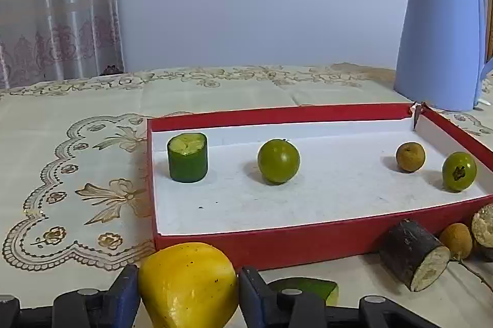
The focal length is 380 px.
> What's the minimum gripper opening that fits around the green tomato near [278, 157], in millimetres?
35
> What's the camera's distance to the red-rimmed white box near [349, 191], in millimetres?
296
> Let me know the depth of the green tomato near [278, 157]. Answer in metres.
0.295
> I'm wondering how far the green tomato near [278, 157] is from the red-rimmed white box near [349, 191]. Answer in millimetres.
68
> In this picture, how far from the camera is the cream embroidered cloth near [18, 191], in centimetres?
32.2
